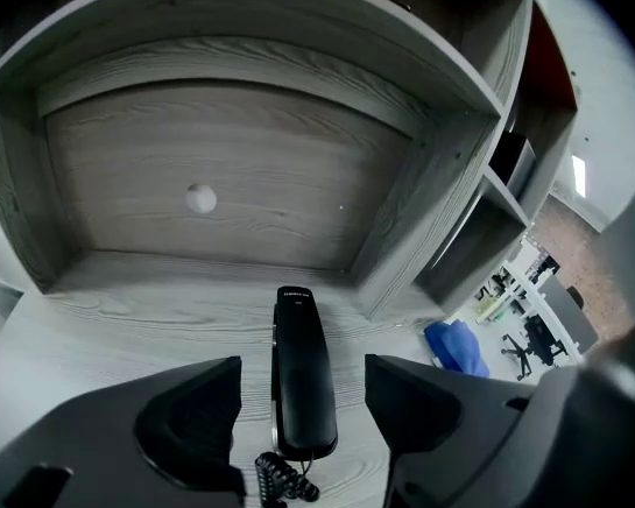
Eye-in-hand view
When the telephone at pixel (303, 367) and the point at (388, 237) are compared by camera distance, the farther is the point at (388, 237).
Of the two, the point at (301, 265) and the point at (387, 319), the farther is the point at (301, 265).
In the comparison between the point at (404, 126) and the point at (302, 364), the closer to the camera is the point at (302, 364).
